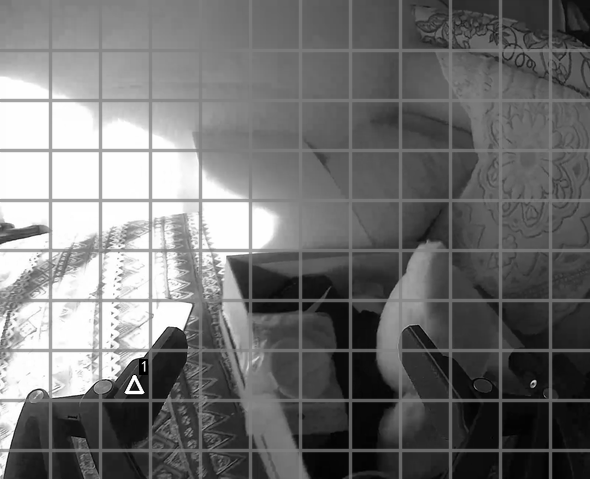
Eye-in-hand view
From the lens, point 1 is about 55 millimetres away.
